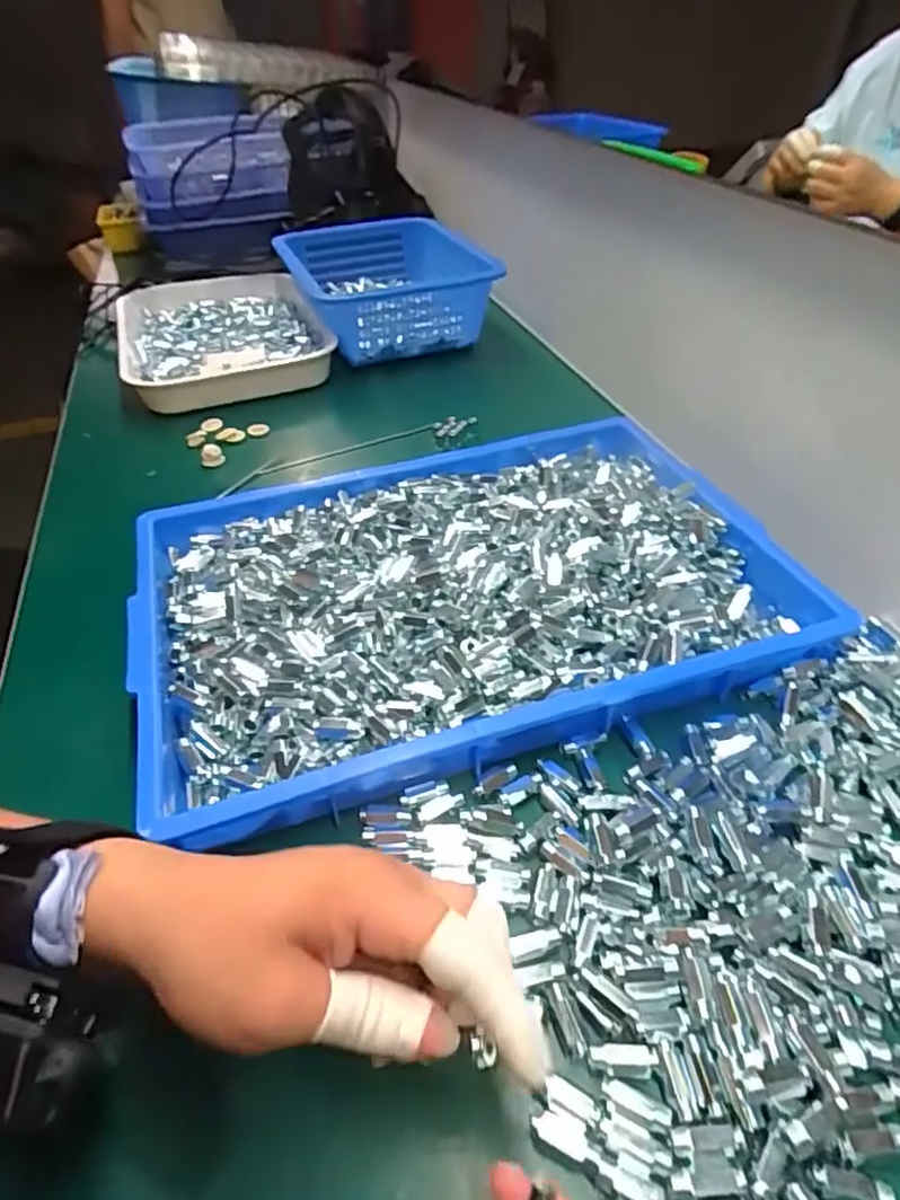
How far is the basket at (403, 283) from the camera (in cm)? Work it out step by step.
Opposite edges: (303, 297), (505, 267)
True size ≈ 26.7 cm
Size in pixels = √((505 - 303)² + (297 - 267)²) = 204 px
Focal length ≈ 680 px
Depth = focal length · true size / size in pixels = 680 · 26.7 / 204 = 89.0 cm
